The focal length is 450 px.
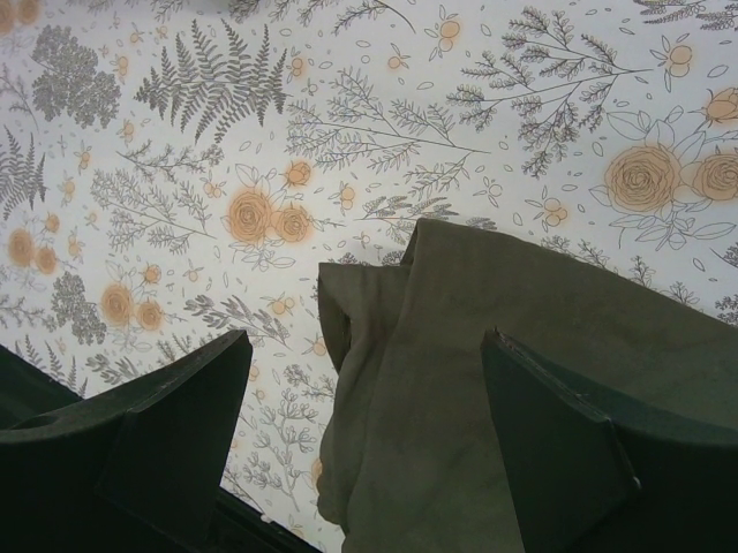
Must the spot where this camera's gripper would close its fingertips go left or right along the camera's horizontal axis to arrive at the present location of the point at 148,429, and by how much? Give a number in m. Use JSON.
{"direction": "left", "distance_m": 0.039}

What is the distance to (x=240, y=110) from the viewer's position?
366 millimetres

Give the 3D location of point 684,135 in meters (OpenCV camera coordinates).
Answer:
(0.183, -0.085, 0.260)

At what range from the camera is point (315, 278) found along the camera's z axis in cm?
35.2

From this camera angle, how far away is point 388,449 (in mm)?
290

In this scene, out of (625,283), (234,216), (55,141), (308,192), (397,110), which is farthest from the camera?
(55,141)

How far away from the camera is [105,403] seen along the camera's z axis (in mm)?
85

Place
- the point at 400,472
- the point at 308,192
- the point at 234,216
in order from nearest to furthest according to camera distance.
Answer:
the point at 400,472 → the point at 308,192 → the point at 234,216

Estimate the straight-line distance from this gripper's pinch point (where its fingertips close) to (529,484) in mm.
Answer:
65

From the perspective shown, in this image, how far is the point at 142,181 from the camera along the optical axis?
40.8 centimetres

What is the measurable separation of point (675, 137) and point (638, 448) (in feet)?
0.88

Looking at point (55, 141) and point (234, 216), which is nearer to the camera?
point (234, 216)

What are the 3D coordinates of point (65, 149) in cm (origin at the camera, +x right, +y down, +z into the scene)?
(-29.9, -13.0, 44.1)

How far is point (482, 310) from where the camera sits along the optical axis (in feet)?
0.90

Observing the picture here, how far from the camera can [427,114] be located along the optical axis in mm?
313

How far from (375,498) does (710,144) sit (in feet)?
0.97

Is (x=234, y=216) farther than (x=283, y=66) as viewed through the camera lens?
Yes

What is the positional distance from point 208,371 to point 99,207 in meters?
0.40

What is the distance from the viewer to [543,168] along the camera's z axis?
0.946ft

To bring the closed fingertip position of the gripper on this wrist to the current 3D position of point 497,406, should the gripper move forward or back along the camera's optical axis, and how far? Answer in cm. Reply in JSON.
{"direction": "back", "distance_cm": 1.8}

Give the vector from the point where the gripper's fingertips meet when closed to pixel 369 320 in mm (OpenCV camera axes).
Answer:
(1, 5, 135)

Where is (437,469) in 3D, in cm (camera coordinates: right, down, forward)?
(4.2, 11.7, 28.1)

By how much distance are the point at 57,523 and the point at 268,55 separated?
36.2cm

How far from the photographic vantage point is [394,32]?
0.32 meters

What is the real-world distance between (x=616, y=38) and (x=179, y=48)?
0.34 m

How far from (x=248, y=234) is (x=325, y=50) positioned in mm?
154

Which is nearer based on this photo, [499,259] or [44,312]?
[499,259]
